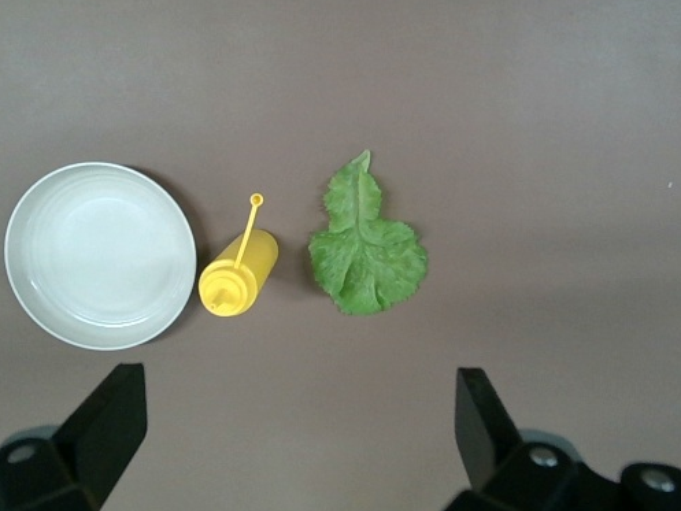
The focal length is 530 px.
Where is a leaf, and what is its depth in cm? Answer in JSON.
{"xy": [369, 259], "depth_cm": 54.6}
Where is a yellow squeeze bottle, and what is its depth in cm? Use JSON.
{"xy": [232, 281], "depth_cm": 41.2}
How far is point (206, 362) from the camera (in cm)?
57.9
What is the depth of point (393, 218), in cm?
56.0
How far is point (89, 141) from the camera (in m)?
0.552
